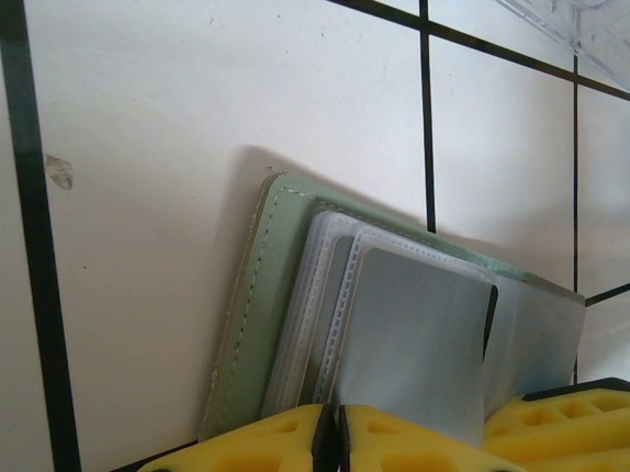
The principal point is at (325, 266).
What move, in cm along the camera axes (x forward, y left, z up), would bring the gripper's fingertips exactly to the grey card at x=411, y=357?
(1.5, -2.0, 1.1)

